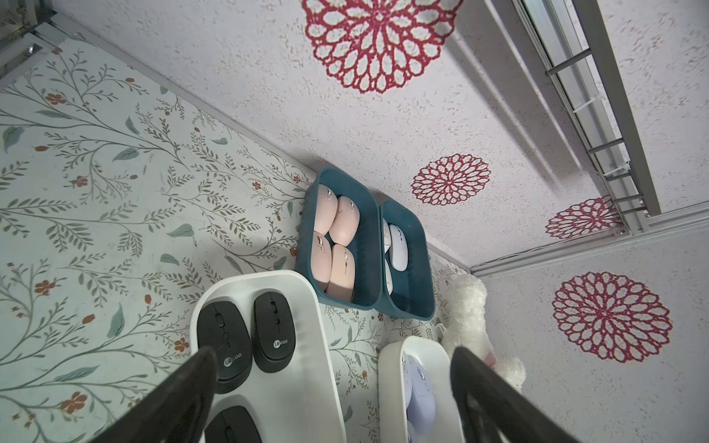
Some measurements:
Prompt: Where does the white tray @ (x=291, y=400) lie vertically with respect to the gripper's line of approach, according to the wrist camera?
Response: A correction of 10.8 inches down.

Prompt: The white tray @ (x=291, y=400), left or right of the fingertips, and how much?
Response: Looks like 2.5 inches left.

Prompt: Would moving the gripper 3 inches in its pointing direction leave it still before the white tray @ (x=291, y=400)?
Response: Yes

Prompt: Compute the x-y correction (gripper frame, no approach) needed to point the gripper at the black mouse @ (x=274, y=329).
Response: Move the gripper 3.3 inches left and 7.4 inches down.

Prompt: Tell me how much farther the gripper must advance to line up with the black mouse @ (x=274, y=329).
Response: 6.8 inches.

